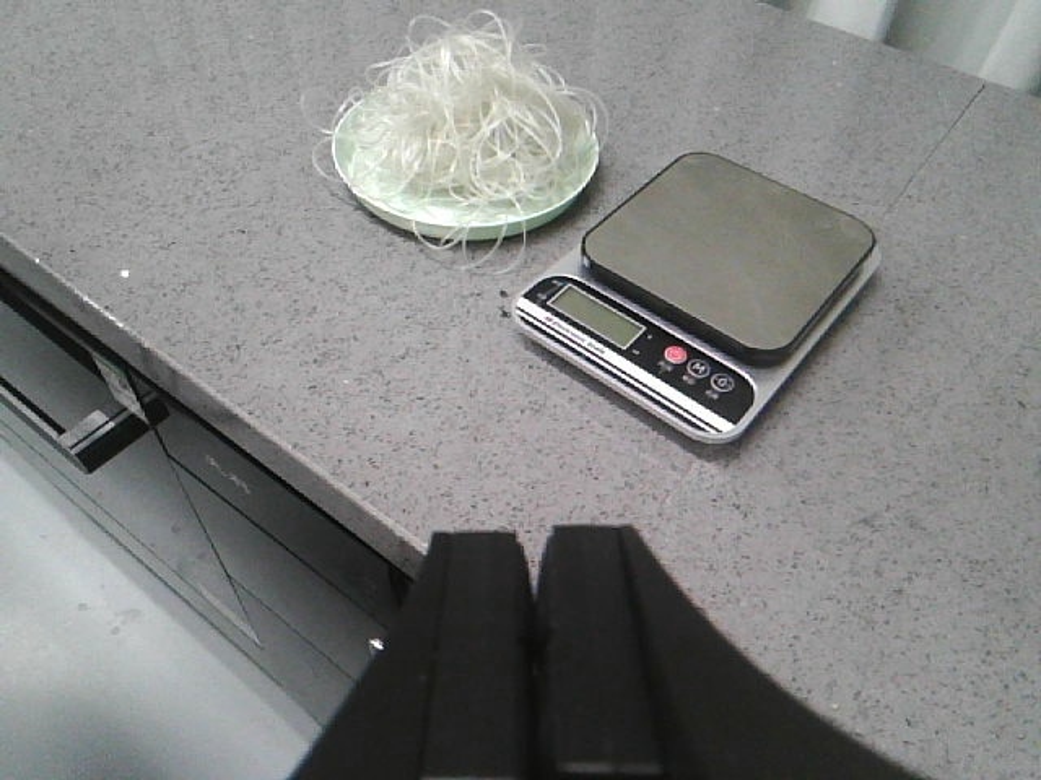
What's the minimum gripper opening that fits around the scale at 692,301 (cm)? Digits only. 14.2
